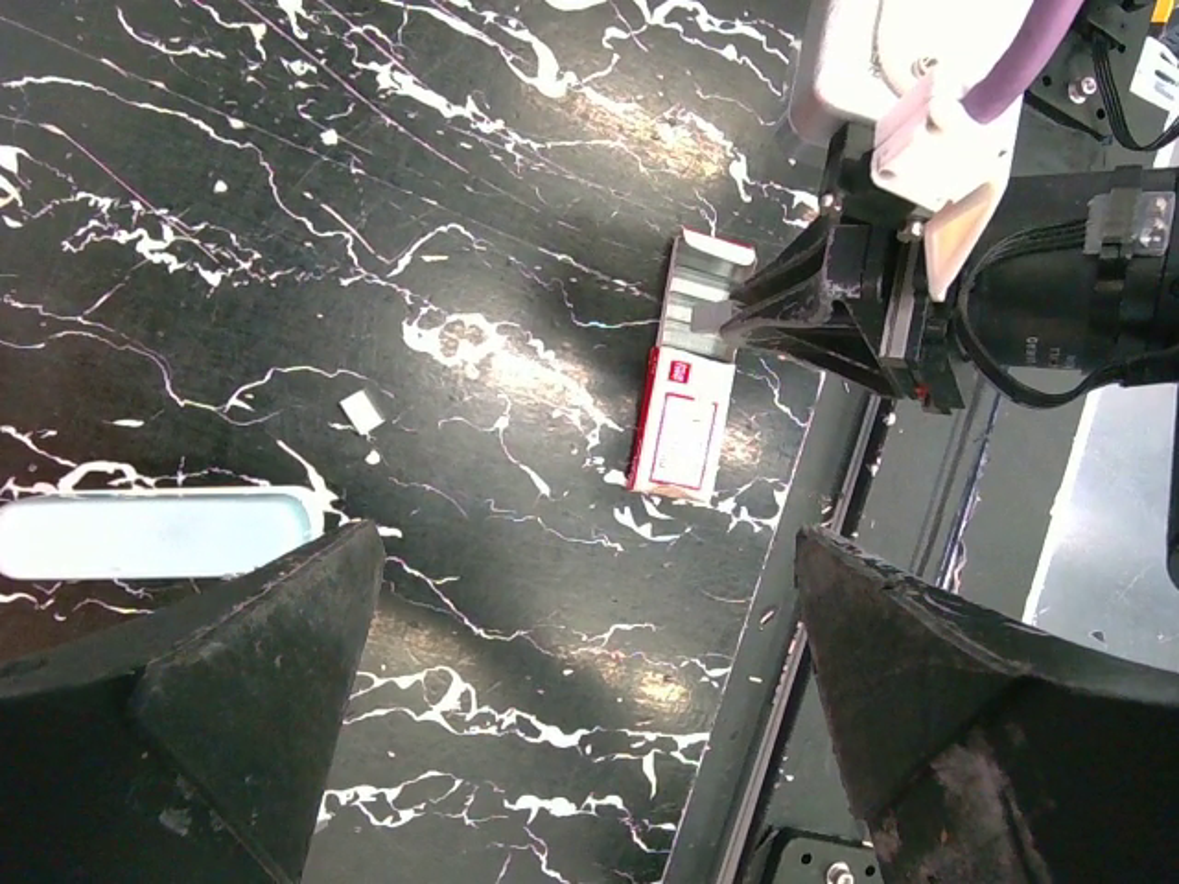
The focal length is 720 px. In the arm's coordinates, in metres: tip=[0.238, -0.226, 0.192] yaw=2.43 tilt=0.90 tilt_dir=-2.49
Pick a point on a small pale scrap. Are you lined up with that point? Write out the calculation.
Small pale scrap: pixel (358, 406)
Where the gripper would land, going straight down: (484, 495)
Error right in the picture: about -0.054 m
Error up in the picture: about 0.038 m
Picture right, in the arm's axes = (cos(yaw), sin(yaw)) = (cos(2.43), sin(2.43)) = (-0.757, 0.653)
Picture up, in the arm's axes = (-sin(yaw), cos(yaw)) = (-0.653, -0.757)
Move = error right * picture right + error up * picture up = -0.054 * (-0.757, 0.653) + 0.038 * (-0.653, -0.757) = (0.016, -0.064) m
Target = tip + move = (0.238, -0.226) + (0.016, -0.064) = (0.254, -0.290) m
Distance to move = sqrt(0.016^2 + (-0.064)^2) = 0.066 m
Lined up (within 0.02 m)? 0.066 >= 0.02, so no
